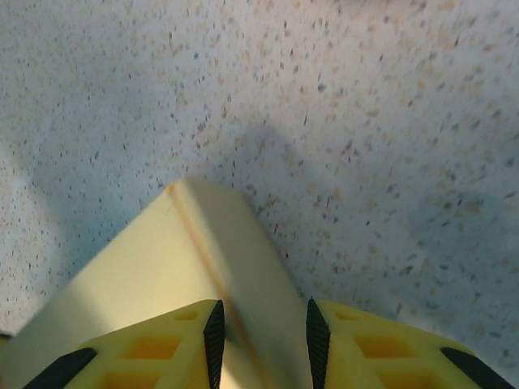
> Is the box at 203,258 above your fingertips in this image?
Yes.
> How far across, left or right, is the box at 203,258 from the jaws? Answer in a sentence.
Measured left/right from the fingertips, the box at 203,258 sits 20 mm to the left.
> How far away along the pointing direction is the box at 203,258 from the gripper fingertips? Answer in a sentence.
Measured along the approach axis, the fingertips are short of the box at 203,258 by 15 mm.
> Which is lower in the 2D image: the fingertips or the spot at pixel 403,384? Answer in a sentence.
The spot at pixel 403,384 is lower in the 2D image.
